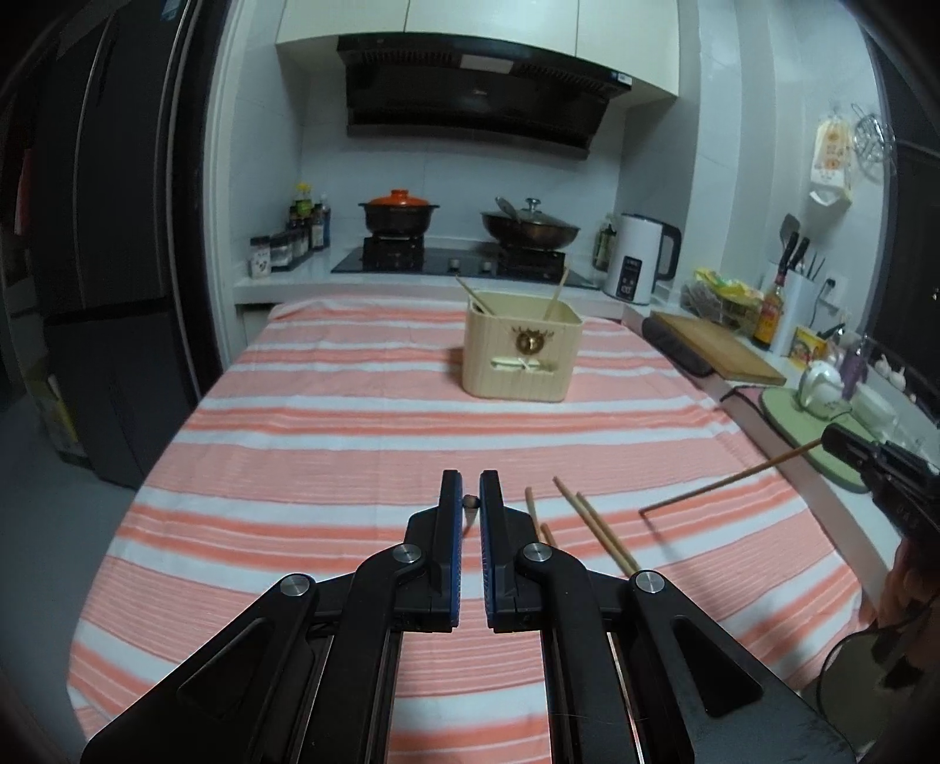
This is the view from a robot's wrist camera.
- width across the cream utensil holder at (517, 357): 160 millimeters.
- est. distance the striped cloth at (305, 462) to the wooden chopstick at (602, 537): 324 millimeters.
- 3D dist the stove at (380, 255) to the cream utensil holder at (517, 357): 692 millimeters.
